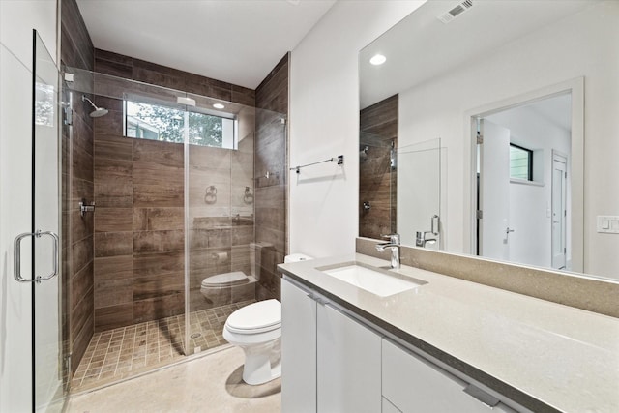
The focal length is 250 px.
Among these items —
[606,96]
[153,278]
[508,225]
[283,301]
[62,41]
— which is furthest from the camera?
[153,278]

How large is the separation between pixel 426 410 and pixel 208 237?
2.11 meters

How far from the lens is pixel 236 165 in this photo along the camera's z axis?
8.16 ft

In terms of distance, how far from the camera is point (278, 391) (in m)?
1.68

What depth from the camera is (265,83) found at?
9.70 ft

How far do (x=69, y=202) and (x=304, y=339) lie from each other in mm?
1840

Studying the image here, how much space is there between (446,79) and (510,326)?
3.53 feet

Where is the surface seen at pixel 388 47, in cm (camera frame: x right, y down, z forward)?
(46, -92, 146)

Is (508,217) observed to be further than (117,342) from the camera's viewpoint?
No

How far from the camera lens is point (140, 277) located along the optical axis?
2.58 meters

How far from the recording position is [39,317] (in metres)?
1.24

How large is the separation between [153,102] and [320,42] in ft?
5.12

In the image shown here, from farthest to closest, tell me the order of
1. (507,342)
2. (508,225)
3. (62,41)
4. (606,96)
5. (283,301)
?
(62,41)
(283,301)
(508,225)
(606,96)
(507,342)

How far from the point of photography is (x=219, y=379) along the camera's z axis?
5.82 feet

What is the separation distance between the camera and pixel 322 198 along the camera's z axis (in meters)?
2.00

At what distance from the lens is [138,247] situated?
8.41 feet

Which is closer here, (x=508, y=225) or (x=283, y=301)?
(x=508, y=225)

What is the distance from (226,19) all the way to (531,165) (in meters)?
2.29

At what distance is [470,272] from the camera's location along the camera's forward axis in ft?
3.47

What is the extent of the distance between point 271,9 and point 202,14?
55 centimetres

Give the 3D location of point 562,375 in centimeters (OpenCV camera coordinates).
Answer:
(47, 32, 47)

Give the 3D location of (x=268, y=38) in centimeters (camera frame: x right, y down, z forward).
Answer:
(-37, -151, 224)

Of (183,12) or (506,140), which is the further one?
(183,12)
